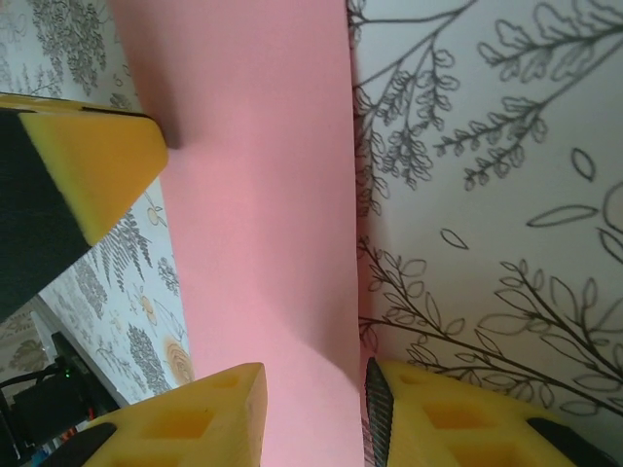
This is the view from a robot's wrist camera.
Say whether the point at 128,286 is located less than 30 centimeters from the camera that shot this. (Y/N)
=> Y
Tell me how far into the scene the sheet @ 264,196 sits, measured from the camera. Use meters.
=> 0.105 meters
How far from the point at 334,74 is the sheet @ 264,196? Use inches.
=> 1.6 inches
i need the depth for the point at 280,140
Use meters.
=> 0.094 meters
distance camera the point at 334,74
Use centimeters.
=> 7.7 centimeters
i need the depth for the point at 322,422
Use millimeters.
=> 121 millimeters
